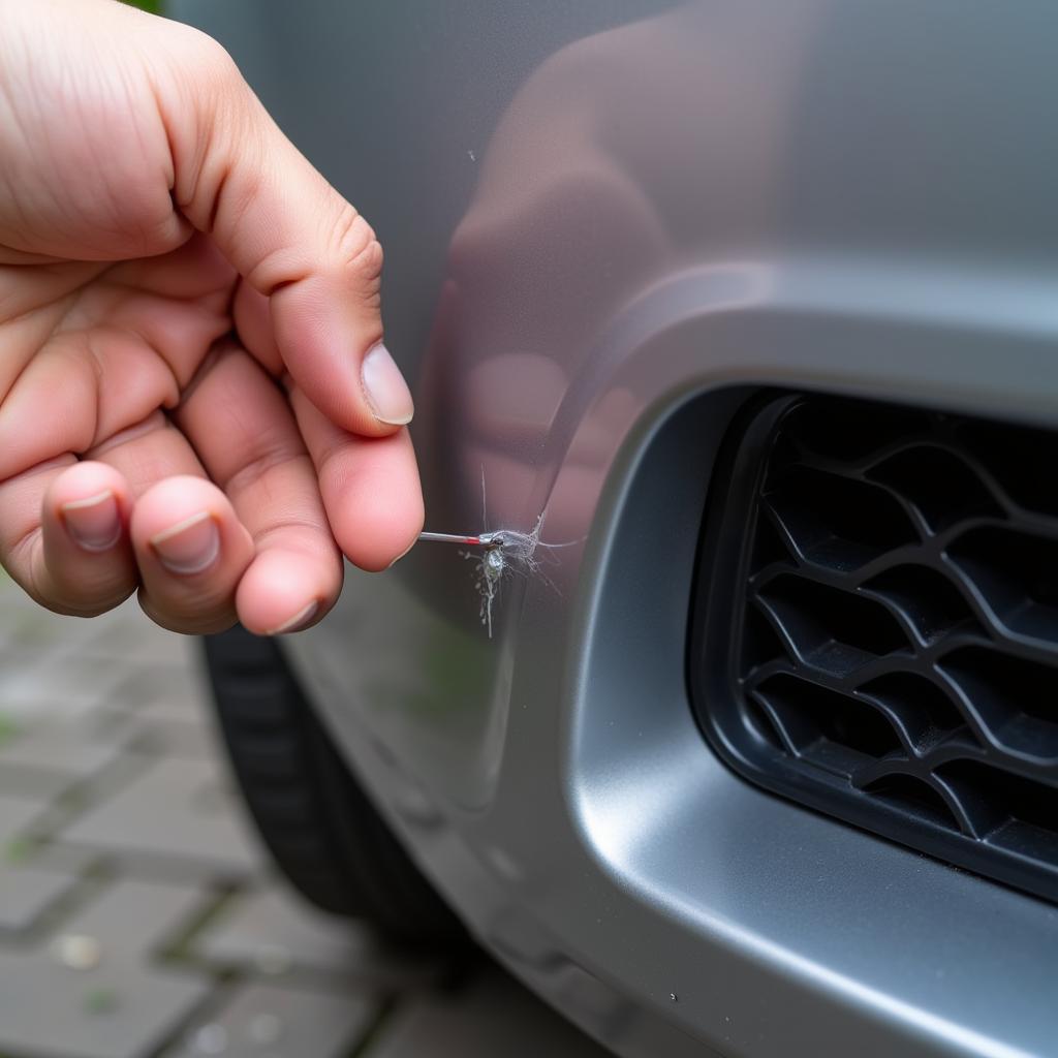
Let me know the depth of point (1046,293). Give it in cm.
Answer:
43.8
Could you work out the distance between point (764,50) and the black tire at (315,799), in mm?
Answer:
461
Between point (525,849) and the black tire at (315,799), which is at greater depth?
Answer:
black tire at (315,799)
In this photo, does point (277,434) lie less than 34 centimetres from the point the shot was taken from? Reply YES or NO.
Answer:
NO
